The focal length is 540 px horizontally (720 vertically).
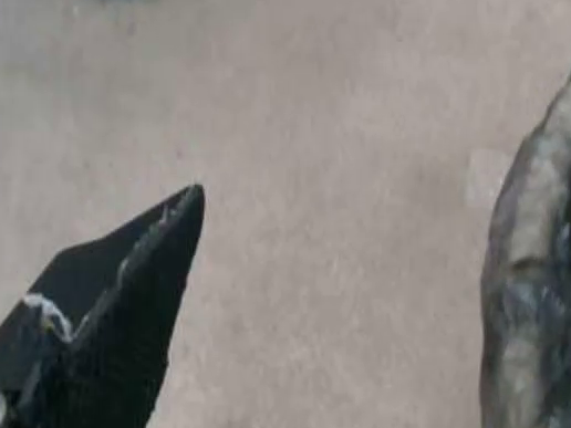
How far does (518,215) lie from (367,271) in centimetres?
28.4

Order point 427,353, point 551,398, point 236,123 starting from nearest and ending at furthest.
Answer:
point 551,398, point 427,353, point 236,123

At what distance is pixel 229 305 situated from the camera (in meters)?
0.429

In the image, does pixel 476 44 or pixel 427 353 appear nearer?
pixel 427 353

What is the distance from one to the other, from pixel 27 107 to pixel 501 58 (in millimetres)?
452

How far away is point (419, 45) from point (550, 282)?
399mm

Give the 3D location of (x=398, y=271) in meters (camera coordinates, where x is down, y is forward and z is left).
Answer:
(0.033, 0.409, -0.088)

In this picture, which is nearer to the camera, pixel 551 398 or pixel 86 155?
pixel 551 398

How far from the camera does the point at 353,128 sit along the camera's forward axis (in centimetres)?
47.3

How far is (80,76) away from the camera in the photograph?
22.36 inches

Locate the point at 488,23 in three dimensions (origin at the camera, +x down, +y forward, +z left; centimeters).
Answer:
(-13.4, 48.5, -19.1)

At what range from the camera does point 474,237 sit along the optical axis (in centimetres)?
40.3

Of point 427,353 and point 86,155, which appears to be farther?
point 86,155

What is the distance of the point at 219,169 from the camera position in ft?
1.596

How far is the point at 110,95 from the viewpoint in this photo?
1.802ft

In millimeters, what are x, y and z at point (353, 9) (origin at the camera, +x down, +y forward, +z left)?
(-151, 530, -69)

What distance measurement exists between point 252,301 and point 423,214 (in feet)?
0.470

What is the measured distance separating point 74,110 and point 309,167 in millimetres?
237

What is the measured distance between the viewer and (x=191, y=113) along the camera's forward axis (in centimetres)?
51.9

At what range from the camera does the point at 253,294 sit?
1.405ft

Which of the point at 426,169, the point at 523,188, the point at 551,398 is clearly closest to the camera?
the point at 551,398

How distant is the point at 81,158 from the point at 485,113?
36.2cm

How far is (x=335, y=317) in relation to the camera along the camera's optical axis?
405 mm
